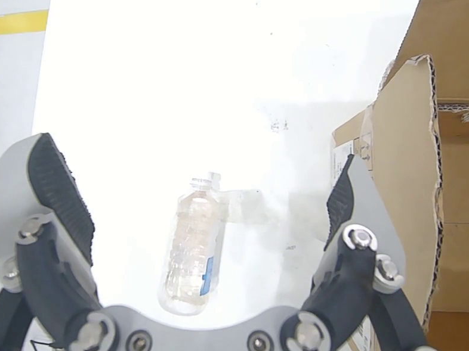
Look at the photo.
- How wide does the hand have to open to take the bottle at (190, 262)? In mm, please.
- 66 millimetres
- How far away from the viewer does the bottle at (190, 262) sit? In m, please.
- 0.408 metres
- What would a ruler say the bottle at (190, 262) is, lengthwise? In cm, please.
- 20.7 centimetres
